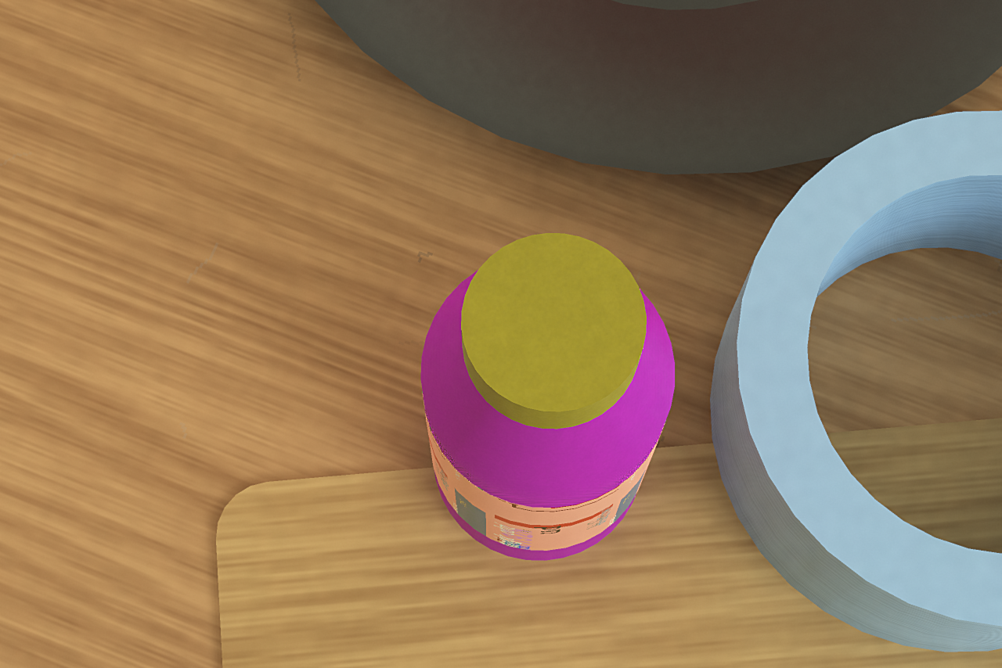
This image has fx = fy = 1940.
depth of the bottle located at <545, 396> 31.1 cm.
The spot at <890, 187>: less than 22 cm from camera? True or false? False.
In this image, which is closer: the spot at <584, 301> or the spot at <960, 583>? The spot at <584, 301>.
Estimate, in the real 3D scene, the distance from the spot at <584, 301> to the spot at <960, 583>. 10.3 cm.
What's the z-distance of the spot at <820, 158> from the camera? 42.1 cm.
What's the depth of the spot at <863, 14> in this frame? 43.9 cm.
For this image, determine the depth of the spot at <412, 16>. 43.3 cm.
